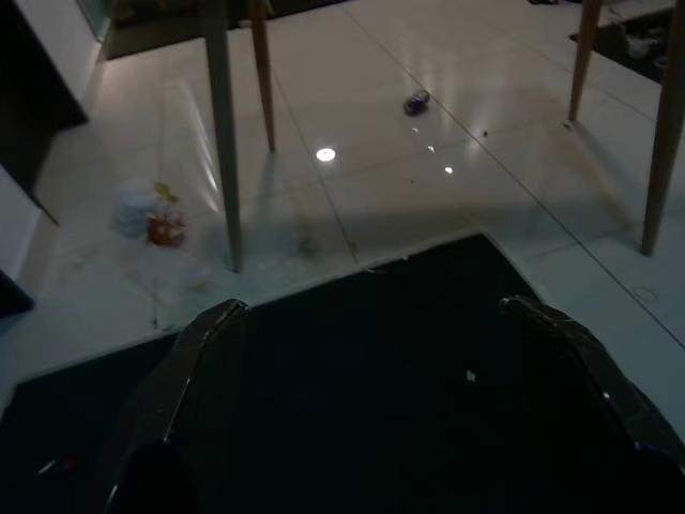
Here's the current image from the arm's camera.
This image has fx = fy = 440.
which one is more distant point x=219, y=17 or point x=188, y=367 Point x=219, y=17.
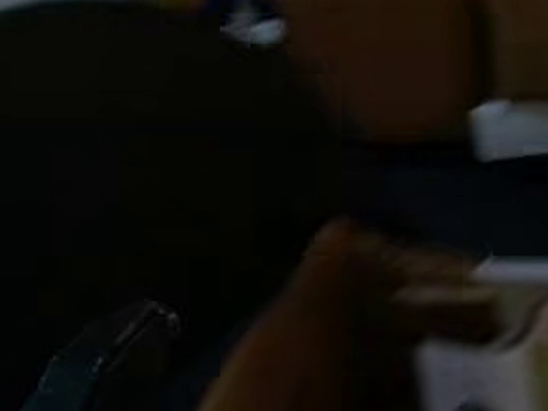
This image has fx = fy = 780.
which one is more distant point x=133, y=385 or point x=448, y=294 Point x=448, y=294.
